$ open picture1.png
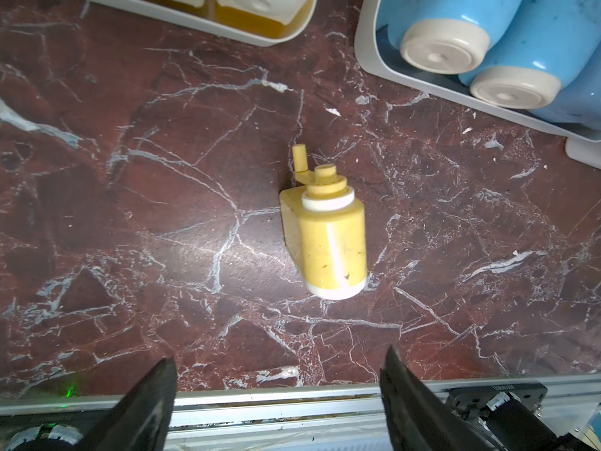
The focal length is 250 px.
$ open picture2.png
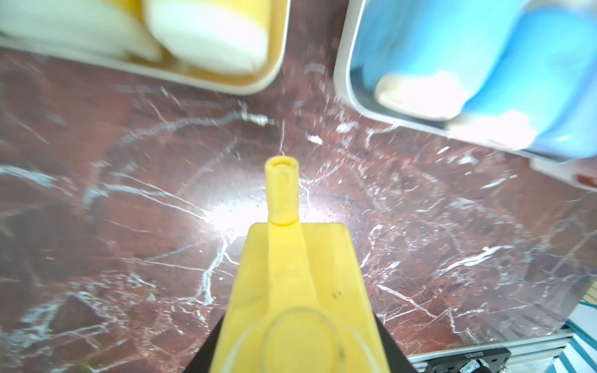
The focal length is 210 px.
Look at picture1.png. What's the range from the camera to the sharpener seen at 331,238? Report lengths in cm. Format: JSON {"result_cm": 16.3}
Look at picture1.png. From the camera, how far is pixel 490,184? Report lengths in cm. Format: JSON {"result_cm": 29.8}
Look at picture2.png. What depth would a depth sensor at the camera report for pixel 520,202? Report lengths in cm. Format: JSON {"result_cm": 28.0}
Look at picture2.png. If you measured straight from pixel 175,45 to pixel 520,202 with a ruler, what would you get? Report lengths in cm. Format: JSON {"result_cm": 40.7}
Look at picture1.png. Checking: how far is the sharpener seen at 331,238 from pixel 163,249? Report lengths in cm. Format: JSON {"result_cm": 15.1}
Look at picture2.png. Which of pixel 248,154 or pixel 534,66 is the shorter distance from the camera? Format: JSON {"result": "pixel 534,66"}
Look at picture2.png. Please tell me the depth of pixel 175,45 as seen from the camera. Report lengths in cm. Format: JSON {"result_cm": 8.0}
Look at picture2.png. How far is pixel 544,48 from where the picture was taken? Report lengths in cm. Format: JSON {"result_cm": 11.1}
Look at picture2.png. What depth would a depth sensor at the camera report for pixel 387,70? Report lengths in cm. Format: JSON {"result_cm": 11.7}
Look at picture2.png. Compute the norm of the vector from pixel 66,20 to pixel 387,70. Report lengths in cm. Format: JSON {"result_cm": 13.5}
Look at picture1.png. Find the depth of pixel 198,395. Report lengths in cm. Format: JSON {"result_cm": 27.6}
